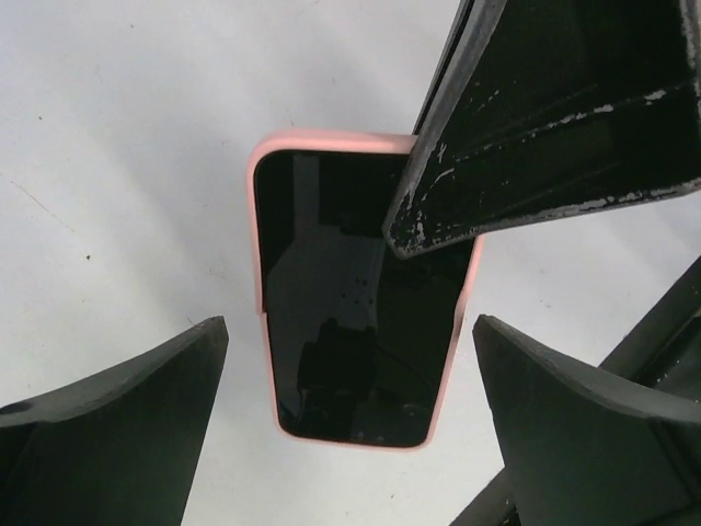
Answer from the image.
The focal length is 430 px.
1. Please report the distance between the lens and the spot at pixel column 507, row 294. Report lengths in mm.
I'd say 345 mm.
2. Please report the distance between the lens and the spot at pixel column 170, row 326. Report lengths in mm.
I'd say 314 mm.
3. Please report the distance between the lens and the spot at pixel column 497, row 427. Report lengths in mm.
I'd say 123 mm.
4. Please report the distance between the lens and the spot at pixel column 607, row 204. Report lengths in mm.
I'd say 104 mm.
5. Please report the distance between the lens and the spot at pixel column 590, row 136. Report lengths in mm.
I'd say 102 mm.
